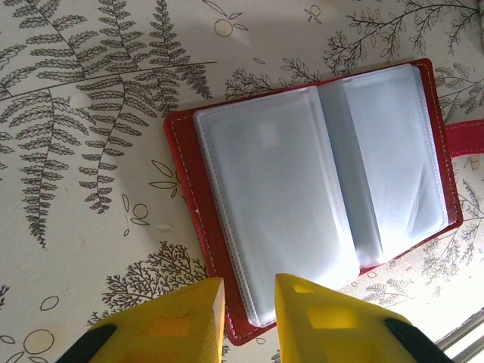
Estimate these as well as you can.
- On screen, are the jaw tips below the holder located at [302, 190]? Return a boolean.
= True
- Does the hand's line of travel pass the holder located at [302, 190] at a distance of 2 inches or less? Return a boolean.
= True
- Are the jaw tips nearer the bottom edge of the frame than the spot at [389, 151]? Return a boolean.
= True
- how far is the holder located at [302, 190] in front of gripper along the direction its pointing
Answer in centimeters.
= 4.7
